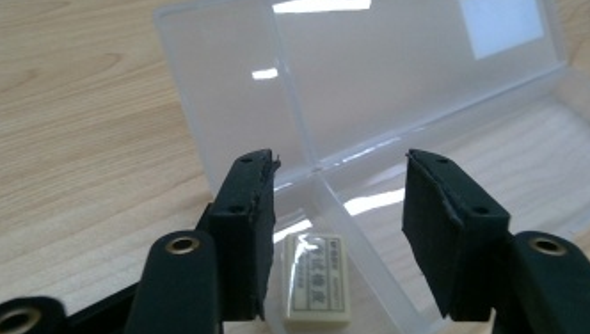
Input: As seen in the photo, which lies farther from the camera: the small white eraser at column 317, row 281 or the point at column 139, row 144? Reply in plain English.
Output: As for the small white eraser at column 317, row 281 and the point at column 139, row 144, the farther away is the point at column 139, row 144.
Input: Next, the distance between the small white eraser at column 317, row 281 and the point at column 139, row 144. I need it in centimetres. Reply in plain English.
Output: From the small white eraser at column 317, row 281 to the point at column 139, row 144 it is 10.4cm.
Input: How far from the point at column 45, row 109 is the point at column 32, row 247 (centimetres)? Reply in plain English.
Output: The vector from the point at column 32, row 247 to the point at column 45, row 109 has a length of 7.6cm.
Input: What's the depth to the point at column 34, row 86 (centimetres)? Reply in plain English.
Output: In camera coordinates, the point at column 34, row 86 has a depth of 19.8cm.
Input: Which is closer: the point at column 573, row 269, the point at column 29, row 190? Reply in plain English.
Output: Out of the point at column 573, row 269 and the point at column 29, row 190, closest to the camera is the point at column 573, row 269.
